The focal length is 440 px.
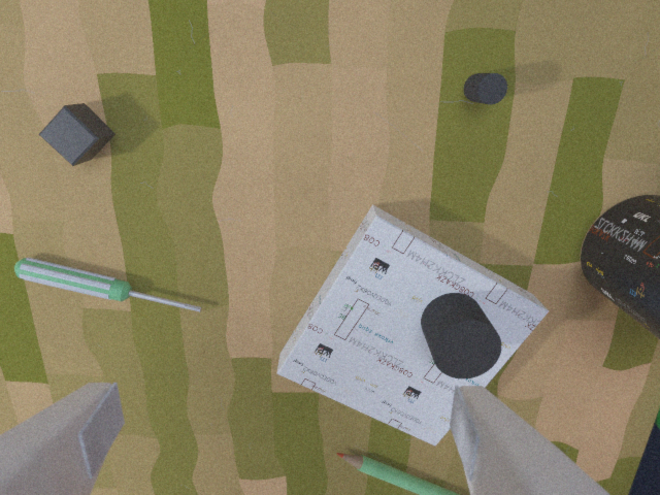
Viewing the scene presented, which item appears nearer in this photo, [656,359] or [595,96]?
[595,96]

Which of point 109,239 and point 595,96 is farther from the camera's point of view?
point 109,239

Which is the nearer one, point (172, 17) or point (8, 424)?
point (172, 17)

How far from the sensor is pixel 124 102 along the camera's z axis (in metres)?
0.241

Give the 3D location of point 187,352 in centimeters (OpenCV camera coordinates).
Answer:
(-9.6, 7.0, 29.9)

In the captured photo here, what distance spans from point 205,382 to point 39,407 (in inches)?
4.79

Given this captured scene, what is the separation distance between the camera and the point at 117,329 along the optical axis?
0.958 ft

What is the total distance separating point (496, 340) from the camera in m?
0.232

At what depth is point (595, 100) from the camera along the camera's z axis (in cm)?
24.2

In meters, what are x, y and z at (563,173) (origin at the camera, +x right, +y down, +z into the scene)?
(0.135, -0.043, 0.256)

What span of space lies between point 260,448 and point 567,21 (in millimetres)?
332

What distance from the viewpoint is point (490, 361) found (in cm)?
23.7

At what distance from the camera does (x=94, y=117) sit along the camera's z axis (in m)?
0.239

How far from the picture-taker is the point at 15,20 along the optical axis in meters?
0.226

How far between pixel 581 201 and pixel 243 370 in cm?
23.9

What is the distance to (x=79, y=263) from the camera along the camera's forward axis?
0.275m

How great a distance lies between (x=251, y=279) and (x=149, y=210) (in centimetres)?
7.3
